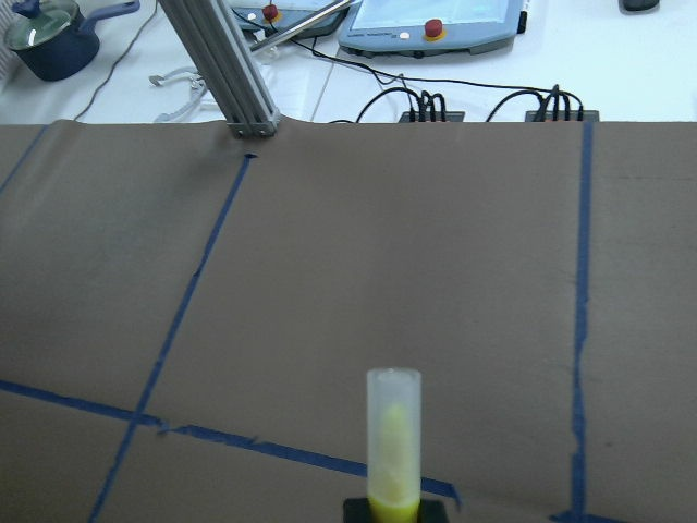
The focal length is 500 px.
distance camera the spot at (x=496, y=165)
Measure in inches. 21.8 in
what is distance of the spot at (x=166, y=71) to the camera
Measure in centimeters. 100.9 cm
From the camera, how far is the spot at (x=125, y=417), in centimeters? 49.7 cm
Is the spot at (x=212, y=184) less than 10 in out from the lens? no
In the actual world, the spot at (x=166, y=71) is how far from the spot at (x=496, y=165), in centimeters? 75.0 cm
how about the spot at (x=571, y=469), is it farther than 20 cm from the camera yes
